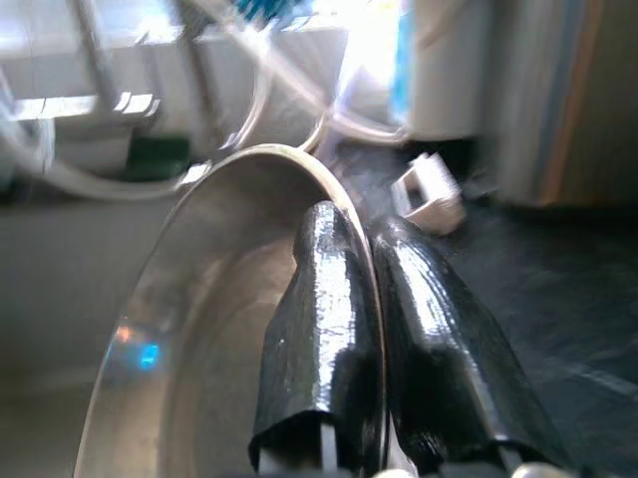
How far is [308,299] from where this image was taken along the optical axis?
6.5 cm

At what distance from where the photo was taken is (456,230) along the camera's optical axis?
0.25 m

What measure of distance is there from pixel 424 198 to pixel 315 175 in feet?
0.61

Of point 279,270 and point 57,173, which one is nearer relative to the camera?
point 279,270

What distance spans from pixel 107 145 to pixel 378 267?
393 millimetres

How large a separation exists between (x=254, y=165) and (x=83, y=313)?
0.39 metres

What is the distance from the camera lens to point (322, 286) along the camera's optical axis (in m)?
0.07

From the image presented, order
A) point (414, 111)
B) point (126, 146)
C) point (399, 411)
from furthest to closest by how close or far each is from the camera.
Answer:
point (126, 146), point (414, 111), point (399, 411)

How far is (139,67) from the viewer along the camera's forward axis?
380 mm

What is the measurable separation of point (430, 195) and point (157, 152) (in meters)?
0.29

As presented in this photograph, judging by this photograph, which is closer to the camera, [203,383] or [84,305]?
[203,383]

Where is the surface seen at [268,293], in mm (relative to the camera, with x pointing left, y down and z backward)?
(23, 26, -176)

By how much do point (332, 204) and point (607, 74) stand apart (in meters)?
0.21

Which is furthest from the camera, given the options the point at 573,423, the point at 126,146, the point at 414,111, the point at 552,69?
the point at 126,146

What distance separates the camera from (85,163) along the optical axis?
15.33 inches

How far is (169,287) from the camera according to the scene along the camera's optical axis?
0.678 ft

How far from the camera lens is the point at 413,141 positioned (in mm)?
356

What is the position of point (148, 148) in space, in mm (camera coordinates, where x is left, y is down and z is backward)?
(176, -87, -405)

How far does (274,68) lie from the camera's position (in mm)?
340

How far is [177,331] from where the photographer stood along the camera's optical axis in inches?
8.13

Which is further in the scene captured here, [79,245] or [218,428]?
[79,245]

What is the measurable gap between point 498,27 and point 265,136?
231mm

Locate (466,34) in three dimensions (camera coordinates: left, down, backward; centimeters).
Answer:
(-10.6, -14.5, -28.9)
